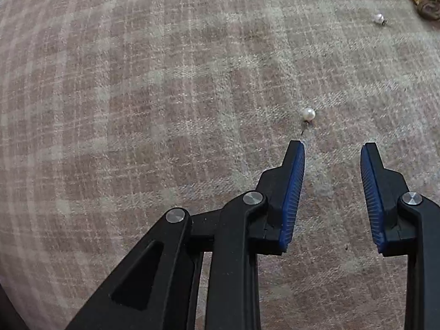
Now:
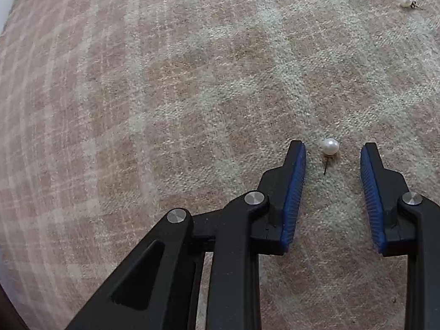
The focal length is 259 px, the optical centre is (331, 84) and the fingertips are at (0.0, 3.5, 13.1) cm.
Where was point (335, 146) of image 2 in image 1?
[311, 115]
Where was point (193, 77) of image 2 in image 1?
[208, 48]
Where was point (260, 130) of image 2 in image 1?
[257, 95]
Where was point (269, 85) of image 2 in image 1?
[267, 64]
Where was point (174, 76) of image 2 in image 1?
[192, 45]
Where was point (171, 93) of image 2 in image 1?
[188, 58]
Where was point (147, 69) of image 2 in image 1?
[168, 35]
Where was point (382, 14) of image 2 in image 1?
[359, 25]
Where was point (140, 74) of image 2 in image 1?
[162, 39]
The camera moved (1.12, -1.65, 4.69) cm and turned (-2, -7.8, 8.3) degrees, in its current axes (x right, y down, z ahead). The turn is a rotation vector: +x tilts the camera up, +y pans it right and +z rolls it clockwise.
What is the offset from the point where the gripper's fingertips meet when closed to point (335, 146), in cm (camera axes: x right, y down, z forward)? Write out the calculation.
In image 1: (311, 115)
Lens distortion: small
With the camera's turn undone = (311, 115) rotated by (2, 7.8, -8.3) degrees = (350, 106)
Parallax in y = 106 - 146 = -40 px
Pixels from centre = 106 - 84 = 22 px
Depth = (focal length × move down - pixels from centre × move ahead) / parallax = (259 × (-1.65) - 22 × 4.69) / (-40) = (-427.35 - 103.18) / (-40) = -530.53 / (-40) = 13.3 cm
Right of the camera = (x - centre x) × depth / focal length = (335 - 331) × 13.3 / 259 = 0.2 cm
Down from the camera = (y - centre y) × depth / focal length = (146 - 84) × 13.3 / 259 = 3.2 cm
From the fingertips = (right, down, depth) - fingertips = (0.2, 3.2, 13.3) - (0.0, 3.5, 13.1) = (0.2, -0.3, 0.2) cm
Would the fingertips close on that exact spot? yes
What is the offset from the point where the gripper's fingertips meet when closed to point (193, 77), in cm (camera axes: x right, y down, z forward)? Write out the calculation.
In image 1: (208, 48)
Lens distortion: noticeable, but triangulation still works here
With the camera's turn undone = (208, 48) rotated by (2, 7.8, -8.3) degrees = (244, 56)
Parallax in x = 244 - 193 = 51 px
Pixels from centre = 244 - 331 = -87 px
Depth = (focal length × move right - pixels from centre × move ahead) / parallax = (259 × 1.12 - (-87) × 4.69) / 51 = (290.08 - (-408.03)) / 51 = 698.11 / 51 = 13.7 cm
Right of the camera ≈ -8.1 cm
Down from the camera ≈ -0.4 cm
From the fingertips = (right, down, depth) - fingertips = (-8.1, -0.4, 13.7) - (0.0, 3.5, 13.1) = (-8.1, -3.9, 0.6) cm
Would the fingertips close on that exact spot? no
